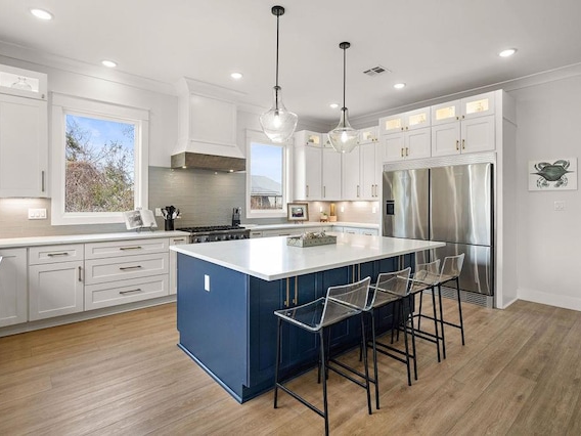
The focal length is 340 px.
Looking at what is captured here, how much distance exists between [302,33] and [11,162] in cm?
309

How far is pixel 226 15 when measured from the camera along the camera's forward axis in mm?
2921

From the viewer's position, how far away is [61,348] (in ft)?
9.91

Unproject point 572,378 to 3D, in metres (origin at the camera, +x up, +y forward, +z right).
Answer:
(-1.16, 2.41, 2.05)

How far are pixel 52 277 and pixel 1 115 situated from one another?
1627mm

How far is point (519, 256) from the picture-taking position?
14.3 feet

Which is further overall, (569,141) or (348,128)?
(569,141)

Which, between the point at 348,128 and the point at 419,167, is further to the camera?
the point at 419,167

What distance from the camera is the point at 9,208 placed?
3662mm

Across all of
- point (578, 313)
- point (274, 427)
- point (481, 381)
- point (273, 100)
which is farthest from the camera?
point (273, 100)

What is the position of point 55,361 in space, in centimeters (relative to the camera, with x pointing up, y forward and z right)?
(-115, 277, -187)

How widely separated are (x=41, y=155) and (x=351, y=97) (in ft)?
13.0

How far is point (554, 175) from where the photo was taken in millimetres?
4031

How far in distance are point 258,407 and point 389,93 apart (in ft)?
14.3

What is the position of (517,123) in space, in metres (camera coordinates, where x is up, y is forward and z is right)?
(1.22, 4.31, 2.93)

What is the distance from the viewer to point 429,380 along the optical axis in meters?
2.41

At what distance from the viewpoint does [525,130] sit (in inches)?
168

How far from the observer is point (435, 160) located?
4593mm

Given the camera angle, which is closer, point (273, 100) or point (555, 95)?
point (555, 95)

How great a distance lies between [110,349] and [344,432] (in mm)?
2158

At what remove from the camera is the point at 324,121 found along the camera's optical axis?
655cm

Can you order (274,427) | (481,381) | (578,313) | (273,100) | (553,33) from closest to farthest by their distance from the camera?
(274,427), (481,381), (553,33), (578,313), (273,100)

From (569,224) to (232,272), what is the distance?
4.09 metres
